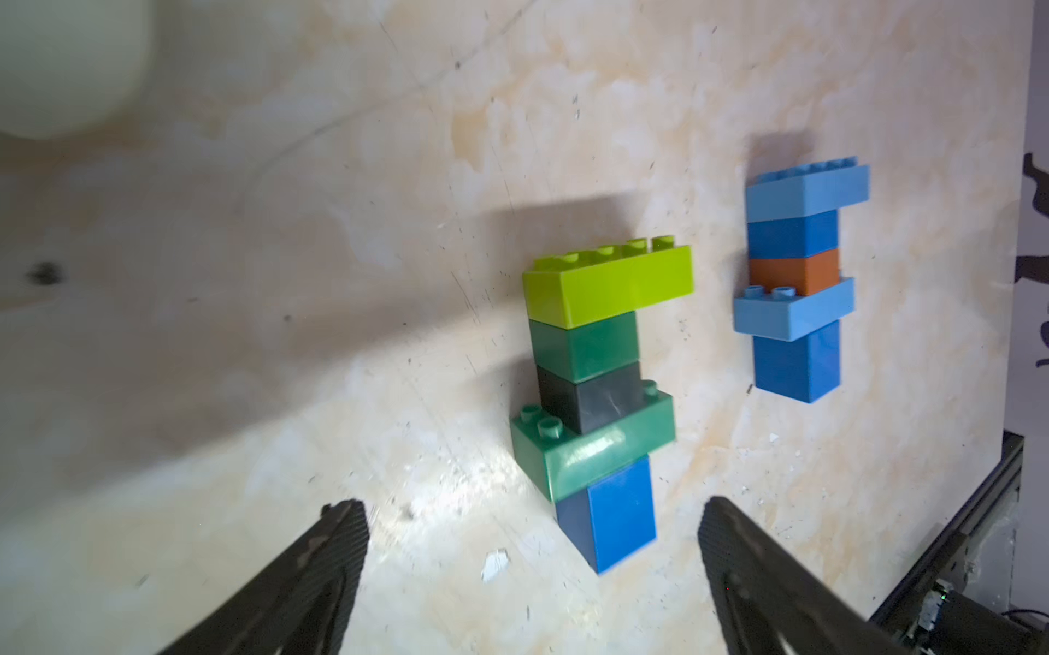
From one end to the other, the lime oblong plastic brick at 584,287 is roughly 69 mm.
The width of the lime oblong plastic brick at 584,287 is 26 mm.
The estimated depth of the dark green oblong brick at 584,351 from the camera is 133 mm.
